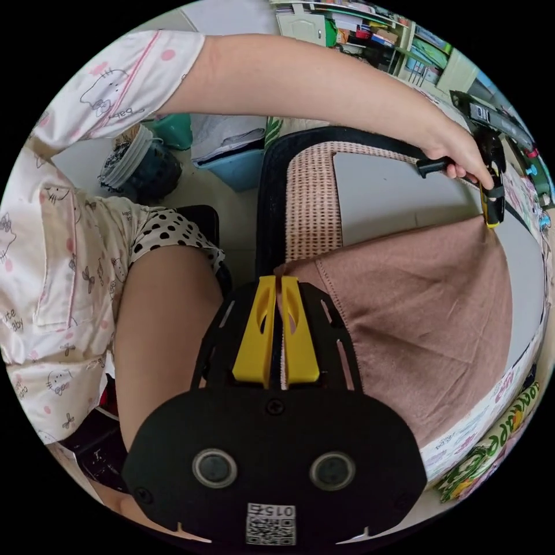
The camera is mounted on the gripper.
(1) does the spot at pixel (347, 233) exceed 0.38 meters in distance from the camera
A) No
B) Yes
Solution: A) No
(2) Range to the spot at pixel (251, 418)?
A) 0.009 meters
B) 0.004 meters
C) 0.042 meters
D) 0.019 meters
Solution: C) 0.042 meters
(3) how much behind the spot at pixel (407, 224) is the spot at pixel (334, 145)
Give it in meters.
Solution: 0.029 meters
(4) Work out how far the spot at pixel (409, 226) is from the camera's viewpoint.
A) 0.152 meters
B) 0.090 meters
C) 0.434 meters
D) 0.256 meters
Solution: A) 0.152 meters
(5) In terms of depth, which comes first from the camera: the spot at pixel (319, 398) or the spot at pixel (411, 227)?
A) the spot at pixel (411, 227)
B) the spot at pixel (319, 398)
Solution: B) the spot at pixel (319, 398)
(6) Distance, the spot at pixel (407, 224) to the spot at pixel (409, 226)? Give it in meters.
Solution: 0.004 meters
